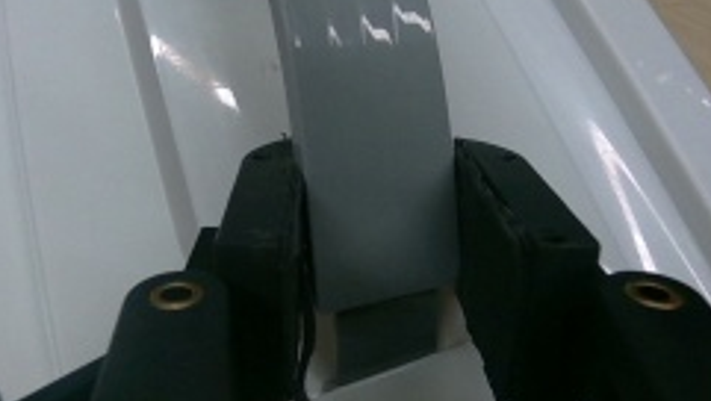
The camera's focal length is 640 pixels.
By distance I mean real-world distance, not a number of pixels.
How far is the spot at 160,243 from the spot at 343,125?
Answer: 13.3 cm
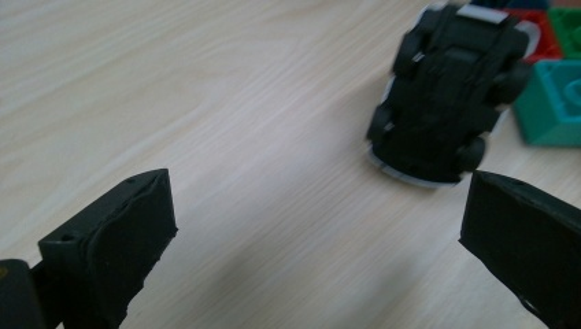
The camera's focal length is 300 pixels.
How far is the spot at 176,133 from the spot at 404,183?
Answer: 11.1 cm
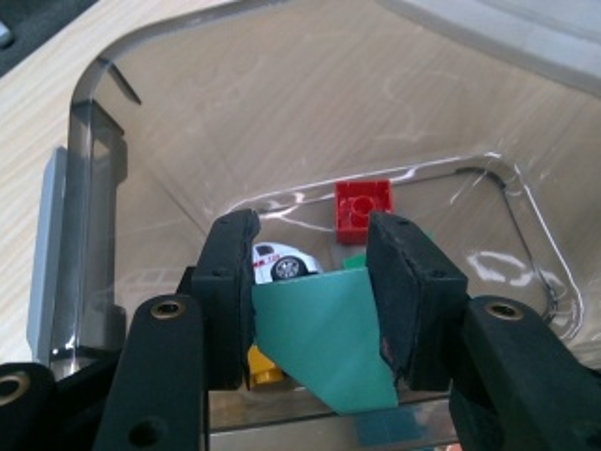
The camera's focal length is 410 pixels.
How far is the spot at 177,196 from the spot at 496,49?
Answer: 25.0 cm
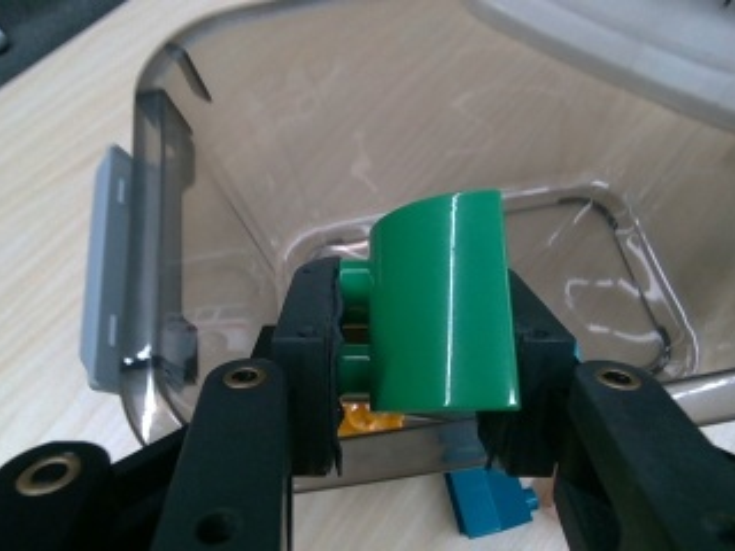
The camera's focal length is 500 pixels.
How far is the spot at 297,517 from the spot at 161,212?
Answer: 15.1 cm
